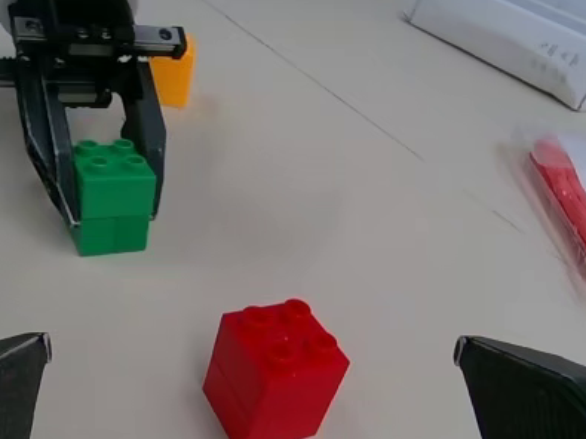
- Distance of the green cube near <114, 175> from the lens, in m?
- 0.230 m
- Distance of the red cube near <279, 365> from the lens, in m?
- 0.172 m
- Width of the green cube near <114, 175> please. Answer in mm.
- 30 mm
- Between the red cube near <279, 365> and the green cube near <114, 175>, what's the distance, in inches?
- 4.2 in
